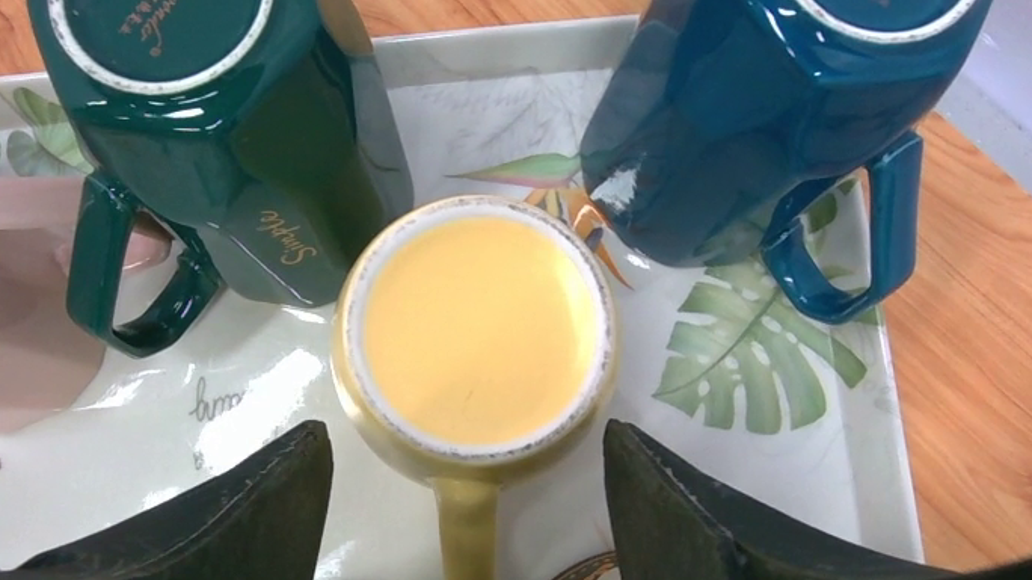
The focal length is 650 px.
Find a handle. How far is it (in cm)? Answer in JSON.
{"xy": [463, 496], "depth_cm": 13.9}
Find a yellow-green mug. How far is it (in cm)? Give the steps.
Position in the image: (477, 314)
Edges: (336, 318), (565, 450)
Span in the image = √((565 - 336)² + (450 - 318)²) = 264 px
Real span ≈ 5.4 cm
Distance = focal length · real span / span in the image = 650 · 5.4 / 264 = 13.3 cm
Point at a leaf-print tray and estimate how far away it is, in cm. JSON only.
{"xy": [761, 390], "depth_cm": 23.9}
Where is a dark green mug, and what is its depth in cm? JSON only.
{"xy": [219, 91], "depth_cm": 13.1}
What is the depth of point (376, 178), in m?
0.187
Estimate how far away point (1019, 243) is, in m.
0.249
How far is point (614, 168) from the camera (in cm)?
21.7
